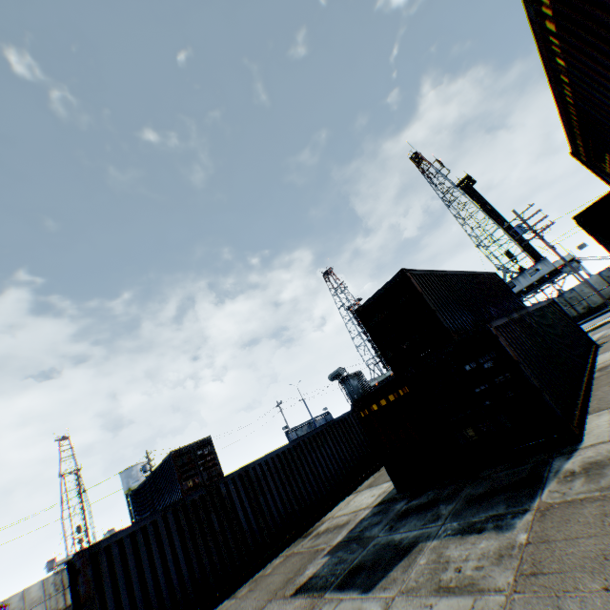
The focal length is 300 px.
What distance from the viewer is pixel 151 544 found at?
8703mm

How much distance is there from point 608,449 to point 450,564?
361 cm

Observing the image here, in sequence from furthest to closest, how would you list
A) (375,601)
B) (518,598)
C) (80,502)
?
1. (80,502)
2. (375,601)
3. (518,598)

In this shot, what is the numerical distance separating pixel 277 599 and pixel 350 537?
2.30 m

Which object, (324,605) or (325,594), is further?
(325,594)

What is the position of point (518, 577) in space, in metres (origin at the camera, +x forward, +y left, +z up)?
(3.82, -2.68, -3.41)

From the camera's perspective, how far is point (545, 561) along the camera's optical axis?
383cm

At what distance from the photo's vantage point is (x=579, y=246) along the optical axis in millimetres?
35125

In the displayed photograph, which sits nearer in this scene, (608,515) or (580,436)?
(608,515)

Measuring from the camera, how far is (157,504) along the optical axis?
68.4ft

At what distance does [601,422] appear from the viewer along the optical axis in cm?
671

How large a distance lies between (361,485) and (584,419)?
361 inches

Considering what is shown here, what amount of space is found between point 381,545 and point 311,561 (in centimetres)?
251

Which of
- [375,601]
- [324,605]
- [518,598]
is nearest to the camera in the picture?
[518,598]

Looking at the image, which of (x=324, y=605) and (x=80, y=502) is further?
(x=80, y=502)

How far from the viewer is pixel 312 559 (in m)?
8.23

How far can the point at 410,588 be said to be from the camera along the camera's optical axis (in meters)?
4.77

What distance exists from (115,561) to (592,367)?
16.9 meters

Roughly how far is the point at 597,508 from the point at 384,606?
11.1 ft

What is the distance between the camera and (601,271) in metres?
31.8

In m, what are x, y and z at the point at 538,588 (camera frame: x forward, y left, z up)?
(3.50, -2.69, -3.26)

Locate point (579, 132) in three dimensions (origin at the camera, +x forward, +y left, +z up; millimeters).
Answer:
(6945, -6240, 3918)

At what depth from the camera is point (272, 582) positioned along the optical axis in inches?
320
